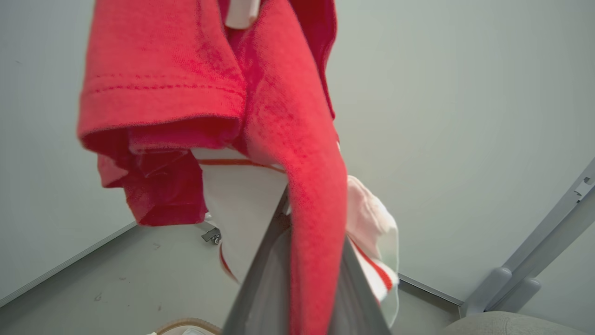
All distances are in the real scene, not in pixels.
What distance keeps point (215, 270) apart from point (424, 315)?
61.5cm

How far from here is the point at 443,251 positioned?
22.86 inches

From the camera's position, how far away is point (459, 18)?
1.320 feet

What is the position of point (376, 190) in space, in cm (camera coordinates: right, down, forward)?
(20.9, 6.2, 59.5)

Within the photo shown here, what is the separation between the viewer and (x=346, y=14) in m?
0.469

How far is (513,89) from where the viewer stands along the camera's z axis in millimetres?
413

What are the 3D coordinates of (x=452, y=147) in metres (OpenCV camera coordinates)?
(0.340, -0.041, 0.492)

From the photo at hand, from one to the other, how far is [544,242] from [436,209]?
0.236m

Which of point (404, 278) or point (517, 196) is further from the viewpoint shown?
point (404, 278)

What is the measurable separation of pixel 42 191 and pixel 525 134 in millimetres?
953

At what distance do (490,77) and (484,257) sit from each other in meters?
0.425

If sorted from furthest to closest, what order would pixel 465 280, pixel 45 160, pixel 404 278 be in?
pixel 404 278 > pixel 465 280 > pixel 45 160

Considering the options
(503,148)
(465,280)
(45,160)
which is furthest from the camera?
(465,280)

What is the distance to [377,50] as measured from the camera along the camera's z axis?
476 mm

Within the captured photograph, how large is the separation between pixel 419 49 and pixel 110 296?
0.896 metres

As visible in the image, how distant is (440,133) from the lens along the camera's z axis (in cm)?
49.1

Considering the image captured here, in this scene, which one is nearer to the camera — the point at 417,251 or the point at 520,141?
the point at 520,141

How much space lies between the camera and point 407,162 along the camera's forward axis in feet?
1.770

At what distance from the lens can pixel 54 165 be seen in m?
0.420

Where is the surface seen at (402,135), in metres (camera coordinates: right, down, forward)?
(0.245, -0.071, 0.523)

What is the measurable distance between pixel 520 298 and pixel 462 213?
0.874ft

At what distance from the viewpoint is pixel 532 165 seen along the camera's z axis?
0.444 m
